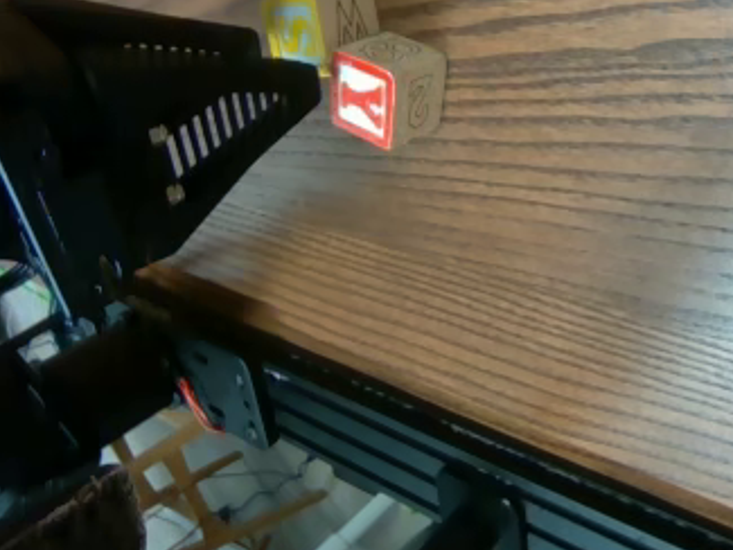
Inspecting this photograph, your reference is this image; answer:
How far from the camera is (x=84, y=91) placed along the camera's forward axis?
0.685 ft

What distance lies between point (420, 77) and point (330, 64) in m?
0.034

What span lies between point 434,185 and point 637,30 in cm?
11.2

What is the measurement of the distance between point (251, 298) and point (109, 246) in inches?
8.75

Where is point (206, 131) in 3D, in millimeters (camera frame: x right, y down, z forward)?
(-50, -46, 244)

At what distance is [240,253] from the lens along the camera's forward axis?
0.429 m

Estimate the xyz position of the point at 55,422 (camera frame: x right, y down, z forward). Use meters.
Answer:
(-0.158, 0.076, 0.414)

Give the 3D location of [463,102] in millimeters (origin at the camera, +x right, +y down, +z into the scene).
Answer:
(37, -65, 270)

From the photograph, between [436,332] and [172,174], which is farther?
[436,332]

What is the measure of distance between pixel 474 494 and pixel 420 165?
0.153 m

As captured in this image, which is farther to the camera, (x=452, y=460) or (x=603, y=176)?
(x=452, y=460)

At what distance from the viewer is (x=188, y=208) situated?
0.239 metres

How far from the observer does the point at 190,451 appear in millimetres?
2266

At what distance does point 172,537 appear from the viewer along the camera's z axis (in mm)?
2258

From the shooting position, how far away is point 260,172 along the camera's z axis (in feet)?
1.247

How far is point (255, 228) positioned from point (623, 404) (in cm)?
21.8

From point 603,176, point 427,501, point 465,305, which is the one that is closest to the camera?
point 603,176

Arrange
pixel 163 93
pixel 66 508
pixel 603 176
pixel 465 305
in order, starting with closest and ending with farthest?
pixel 66 508
pixel 163 93
pixel 603 176
pixel 465 305

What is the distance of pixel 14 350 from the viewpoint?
1.388ft

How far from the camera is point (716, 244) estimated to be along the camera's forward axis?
0.222 m

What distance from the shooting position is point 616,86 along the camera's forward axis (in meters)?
0.223

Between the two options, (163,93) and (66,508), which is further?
(163,93)

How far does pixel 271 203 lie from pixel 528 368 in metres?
0.160
